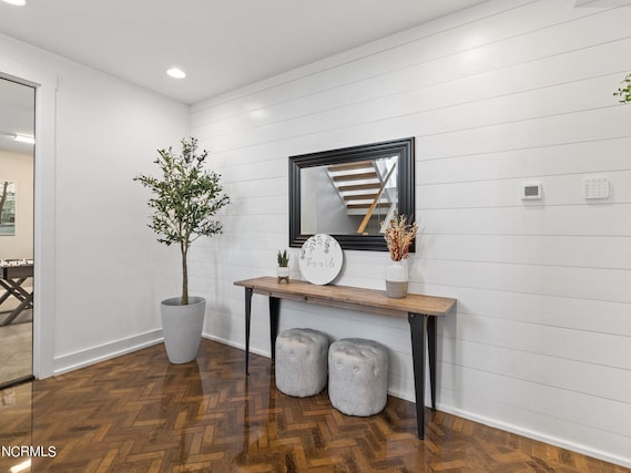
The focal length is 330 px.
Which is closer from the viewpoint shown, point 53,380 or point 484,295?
point 484,295

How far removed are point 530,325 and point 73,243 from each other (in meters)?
3.67

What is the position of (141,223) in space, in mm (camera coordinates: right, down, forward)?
(-1863, -142, 3497)

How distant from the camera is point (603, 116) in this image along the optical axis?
185cm

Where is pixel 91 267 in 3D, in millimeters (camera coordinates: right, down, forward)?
(-2126, 295, 3097)

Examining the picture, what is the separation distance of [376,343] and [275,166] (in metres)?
1.87

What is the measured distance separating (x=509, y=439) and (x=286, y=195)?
96.9 inches

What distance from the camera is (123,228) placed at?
335cm

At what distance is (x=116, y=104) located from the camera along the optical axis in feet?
10.8

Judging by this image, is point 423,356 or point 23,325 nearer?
point 423,356

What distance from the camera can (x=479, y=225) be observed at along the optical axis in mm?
2203

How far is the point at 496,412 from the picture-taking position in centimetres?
215

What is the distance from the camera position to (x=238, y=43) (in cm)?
268

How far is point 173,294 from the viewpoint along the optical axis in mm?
3845

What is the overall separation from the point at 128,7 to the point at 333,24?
143 cm

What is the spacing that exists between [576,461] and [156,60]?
417cm

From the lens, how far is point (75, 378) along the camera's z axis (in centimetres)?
277

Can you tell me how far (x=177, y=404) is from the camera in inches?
93.1

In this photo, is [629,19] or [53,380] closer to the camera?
[629,19]

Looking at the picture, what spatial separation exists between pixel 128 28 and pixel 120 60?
0.58 meters

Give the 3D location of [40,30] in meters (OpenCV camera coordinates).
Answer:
(-2.11, -1.58, 2.50)
